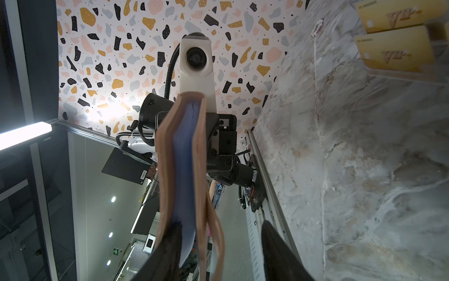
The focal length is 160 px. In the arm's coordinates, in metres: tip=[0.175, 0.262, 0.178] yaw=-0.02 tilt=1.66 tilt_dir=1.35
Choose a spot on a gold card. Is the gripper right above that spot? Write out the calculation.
Gold card: at (393, 50)
Where the gripper would land: below the picture
Error right in the picture ≈ 0.179 m
Error up in the picture ≈ 0.103 m
Picture right, in the arm's axes = (cos(yaw), sin(yaw)) = (cos(-0.02), sin(-0.02)) = (1.000, -0.020)
Picture up, in the arm's axes = (-sin(yaw), cos(yaw)) = (0.020, 1.000)
Move = error right × picture right + error up × picture up = 0.179 × (1.000, -0.020) + 0.103 × (0.020, 1.000) = (0.181, 0.099) m
Target = tip + move = (0.175, 0.262) + (0.181, 0.099) = (0.356, 0.361) m
Length of the move = √(0.181² + 0.099²) = 0.206 m
Lined up (within 0.02 m)? 0.206 ≥ 0.02, so no
